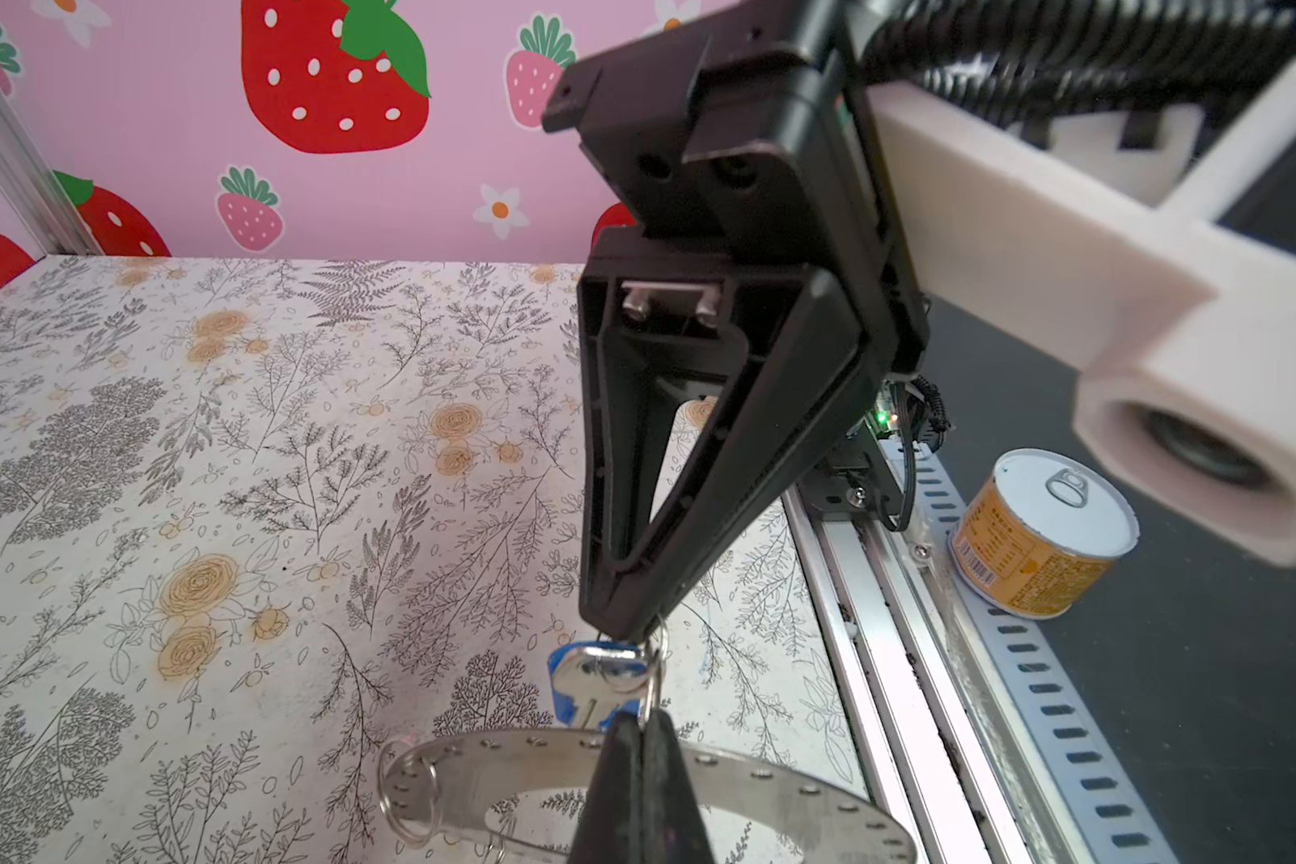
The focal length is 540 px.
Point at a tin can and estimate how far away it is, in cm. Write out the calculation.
Location: (1051, 523)
Opposite edges: (1002, 608), (1087, 468)
Size in pixels = √((1087 - 1002)² + (608 - 468)²) = 164 px
Physical size ≈ 9.5 cm
Depth = focal length × physical size / size in pixels = 540 × 9.5 / 164 = 31.3 cm
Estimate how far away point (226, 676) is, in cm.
28.7
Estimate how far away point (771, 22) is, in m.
0.085
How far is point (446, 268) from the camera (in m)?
0.587
